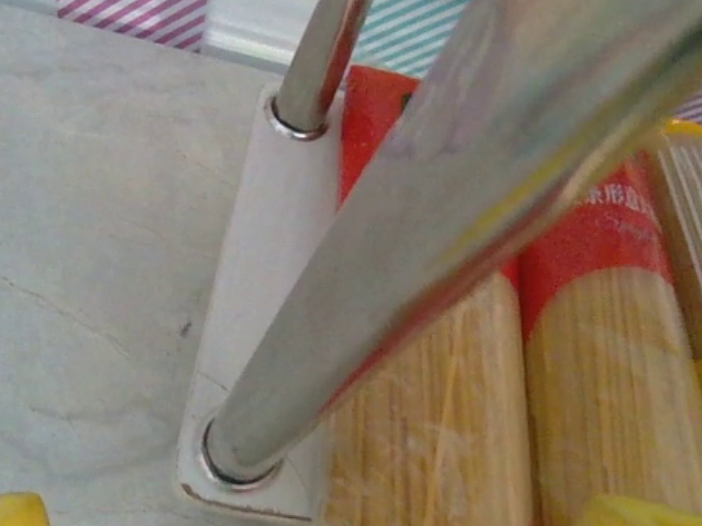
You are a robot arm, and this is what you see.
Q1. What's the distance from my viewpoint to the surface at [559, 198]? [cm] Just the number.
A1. 6.6

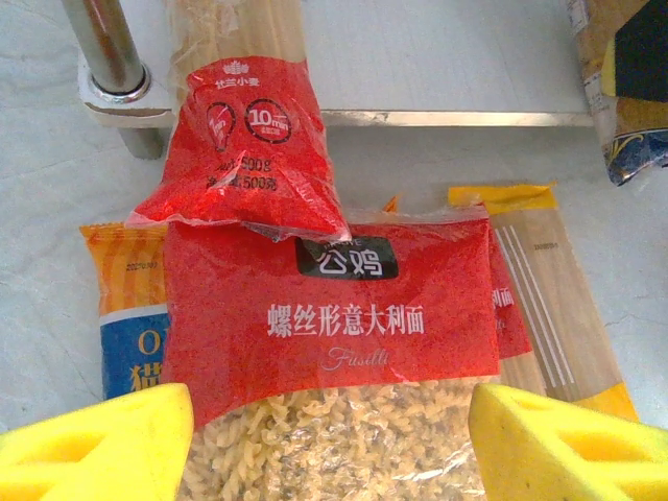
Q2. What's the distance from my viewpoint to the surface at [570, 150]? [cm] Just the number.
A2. 35.9

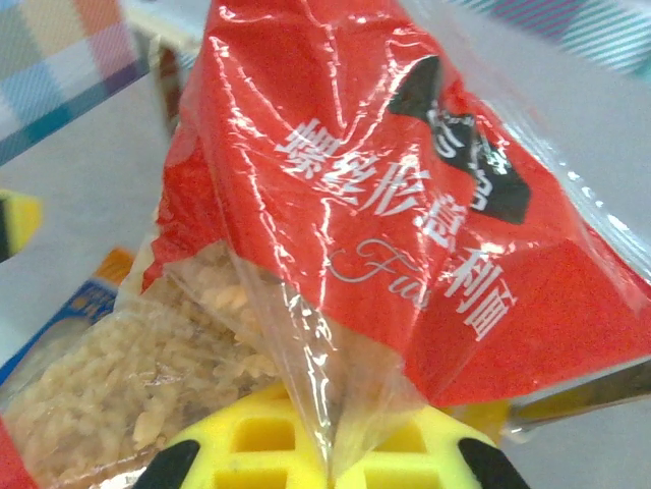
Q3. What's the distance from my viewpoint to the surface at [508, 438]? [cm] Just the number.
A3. 49.4

